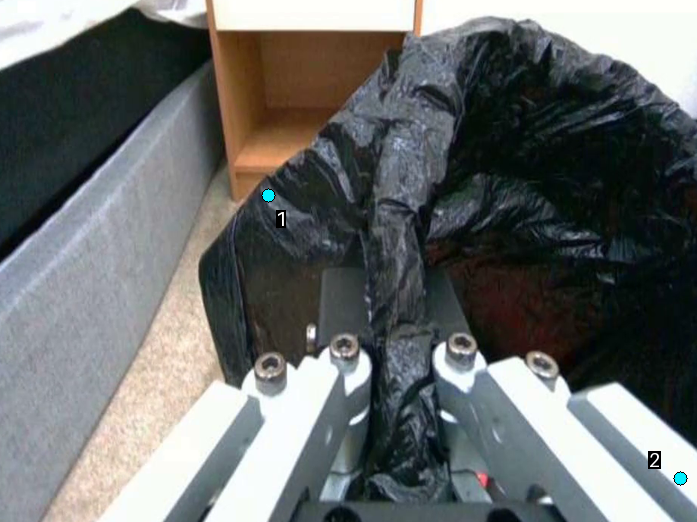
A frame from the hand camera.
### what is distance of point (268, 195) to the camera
The distance from the camera to point (268, 195) is 5.8 inches.

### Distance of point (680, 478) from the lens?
The camera sees point (680, 478) at a depth of 2.5 inches.

